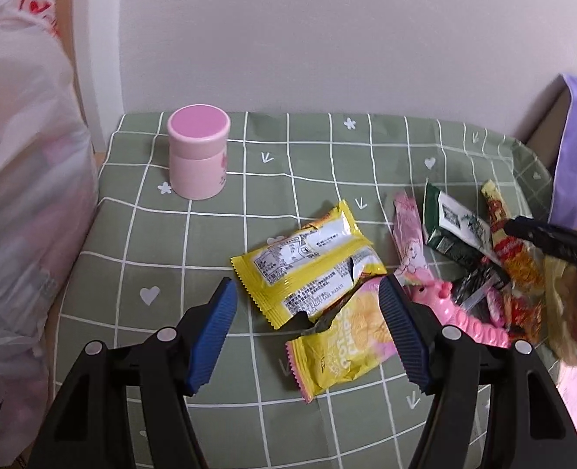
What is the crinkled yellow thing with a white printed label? It is a plastic wrapper or packet.
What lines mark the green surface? A white grid
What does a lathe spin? The workpiece
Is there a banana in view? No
Depth of the torn yellow wrapper seen at (309, 261) from the viewer (inches)? Just the number. 7.7
